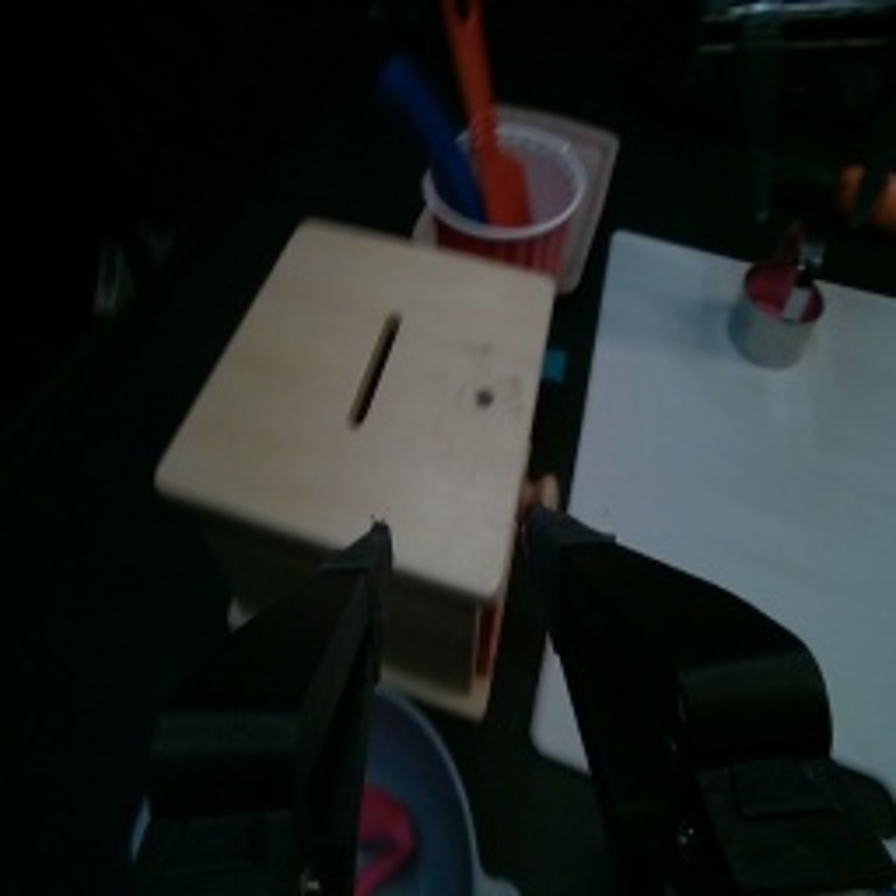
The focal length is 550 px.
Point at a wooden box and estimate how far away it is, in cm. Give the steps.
Pixel: (369, 379)
Endpoints: (190, 416), (515, 497)
Apparent span = √((515 - 190)² + (497 - 416)²) = 335 px
True span ≈ 15.6 cm
Depth = focal length · true span / apparent span = 550 · 15.6 / 335 = 25.6 cm
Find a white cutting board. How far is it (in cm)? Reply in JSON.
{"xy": [775, 491], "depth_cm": 37.7}
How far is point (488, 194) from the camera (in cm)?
39.2
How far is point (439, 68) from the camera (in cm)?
69.3
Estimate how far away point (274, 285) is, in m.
0.307
